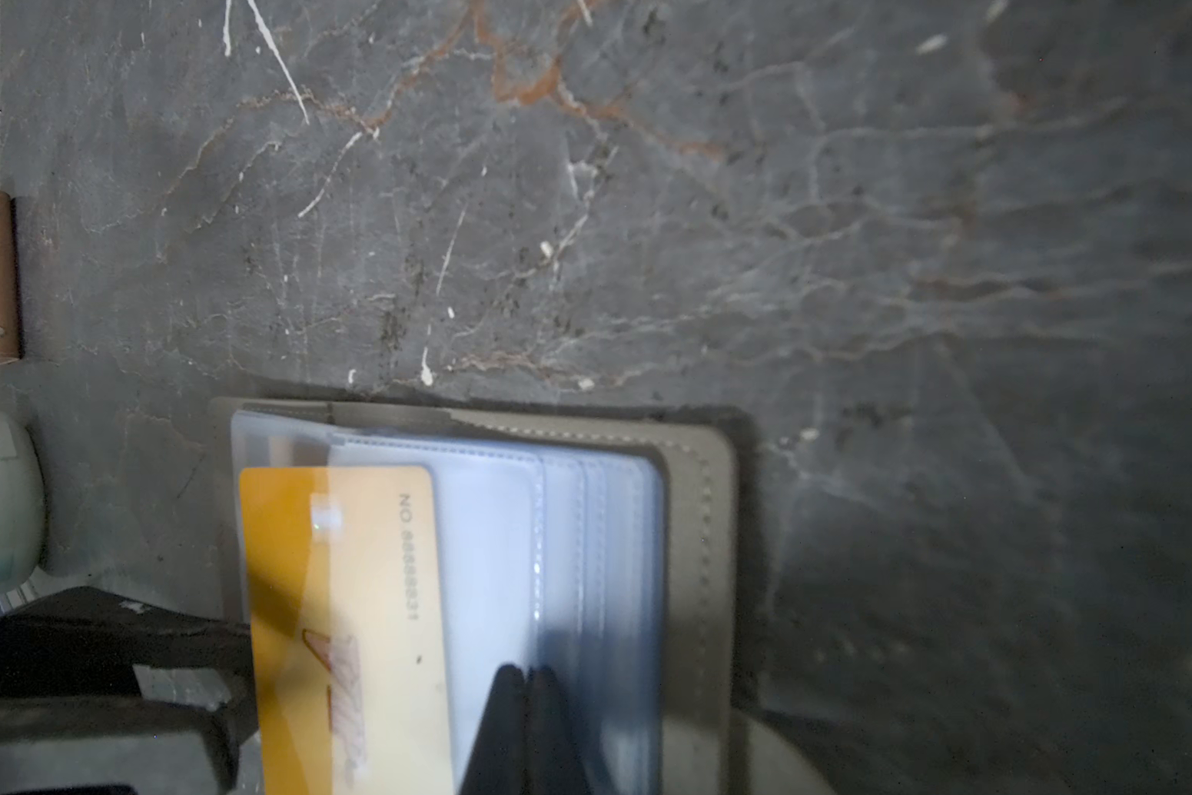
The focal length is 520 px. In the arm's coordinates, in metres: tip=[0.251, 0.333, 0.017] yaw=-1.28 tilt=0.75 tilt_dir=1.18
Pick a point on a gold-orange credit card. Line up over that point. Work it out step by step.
Gold-orange credit card: pixel (347, 652)
Going straight down, the gripper lands at: (557, 671)
Error right in the image: about -0.045 m
Error up in the image: about -0.002 m
Image right, in the arm's axes = (cos(yaw), sin(yaw)) = (cos(-1.28), sin(-1.28)) = (0.287, -0.958)
Image up, in the arm's axes = (-sin(yaw), cos(yaw)) = (0.958, 0.287)
Move = error right * image right + error up * image up = -0.045 * (0.287, -0.958) + (-0.002) * (0.958, 0.287) = (-0.015, 0.043) m
Target = tip + move = (0.251, 0.333) + (-0.015, 0.043) = (0.236, 0.376) m
Length of the move = sqrt((-0.015)^2 + 0.043^2) = 0.046 m
Lined up before moving (within 0.02 m)? 0.046 >= 0.02, so no
